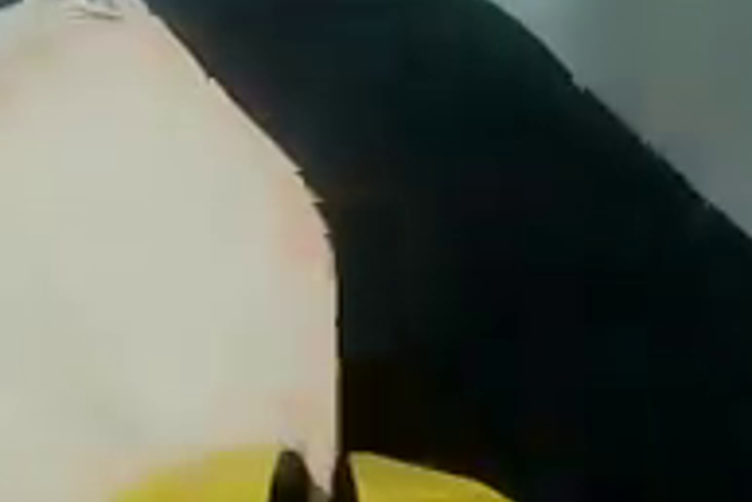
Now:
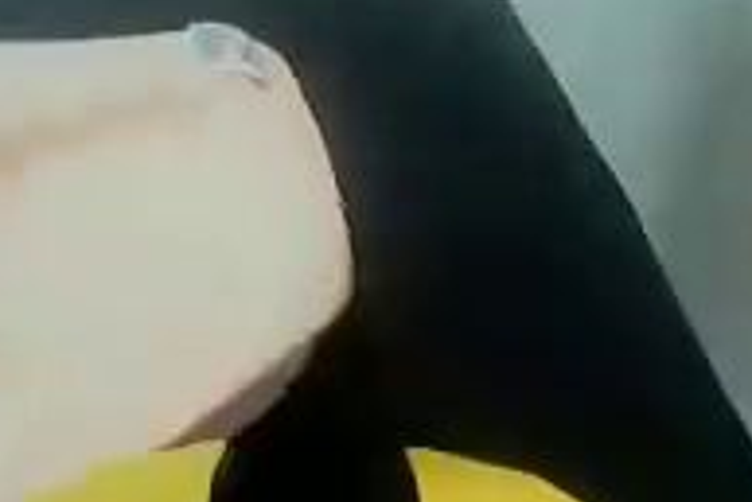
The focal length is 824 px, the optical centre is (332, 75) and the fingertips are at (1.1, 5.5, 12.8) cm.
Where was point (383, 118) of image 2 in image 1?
[271, 40]
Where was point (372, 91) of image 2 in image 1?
[250, 15]
